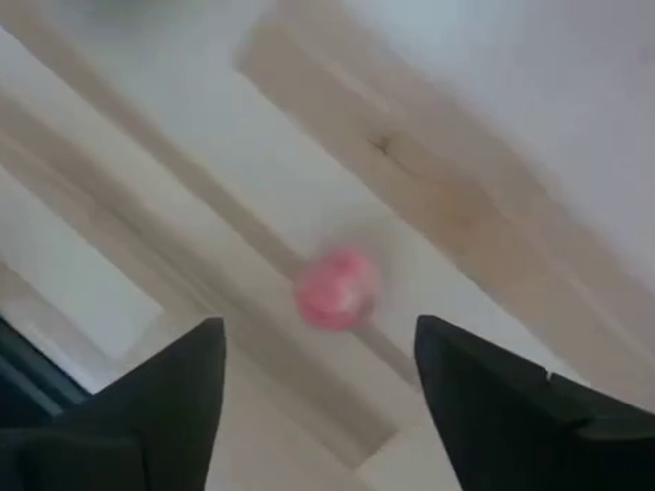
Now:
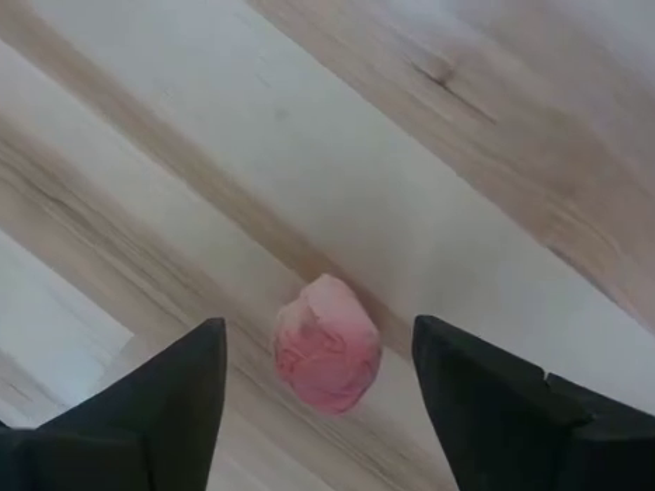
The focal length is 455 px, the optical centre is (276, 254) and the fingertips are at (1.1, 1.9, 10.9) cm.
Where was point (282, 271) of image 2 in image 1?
[275, 275]
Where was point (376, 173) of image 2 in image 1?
[338, 206]
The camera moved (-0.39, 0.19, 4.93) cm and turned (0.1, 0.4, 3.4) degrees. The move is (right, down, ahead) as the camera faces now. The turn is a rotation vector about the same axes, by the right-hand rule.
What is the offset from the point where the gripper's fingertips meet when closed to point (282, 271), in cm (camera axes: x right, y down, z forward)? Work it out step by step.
In image 1: (275, 275)
Lens distortion: small
With the camera's turn undone = (275, 275) rotated by (-0.1, -0.4, -3.4) degrees = (273, 276)
Parallax in x = 273 - 282 = -9 px, too small to triangulate
Depth ≈ 11.6 cm
Right of the camera = (x - centre x) * depth / focal length = (282 - 276) * 11.6 / 455 = 0.2 cm
Down from the camera = (y - centre y) * depth / focal length = (271 - 254) * 11.6 / 455 = 0.4 cm
From the fingertips = (right, down, depth) - fingertips = (0.2, 0.4, 11.6) - (1.1, 1.9, 10.9) = (-0.9, -1.5, 0.7) cm
Between the fingers? maybe
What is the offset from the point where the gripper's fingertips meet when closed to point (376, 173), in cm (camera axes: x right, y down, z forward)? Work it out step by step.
In image 1: (338, 206)
Lens distortion: small
With the camera's turn undone = (338, 206) rotated by (-0.1, -0.4, -3.4) degrees = (332, 203)
Parallax in x = 332 - 376 = -44 px
Pixels from centre = 332 - 276 = 56 px
Depth = (focal length * move right - pixels from centre * move ahead) / parallax = (455 * (-0.39) - 56 * 4.93) / (-44) = (-177.45 - 276.08) / (-44) = -453.53 / (-44) = 10.3 cm
Right of the camera = (x - centre x) * depth / focal length = (376 - 276) * 10.3 / 455 = 2.3 cm
Down from the camera = (y - centre y) * depth / focal length = (173 - 254) * 10.3 / 455 = -1.8 cm
From the fingertips = (right, down, depth) - fingertips = (2.3, -1.8, 10.3) - (1.1, 1.9, 10.9) = (1.2, -3.7, -0.6) cm
Between the fingers? no
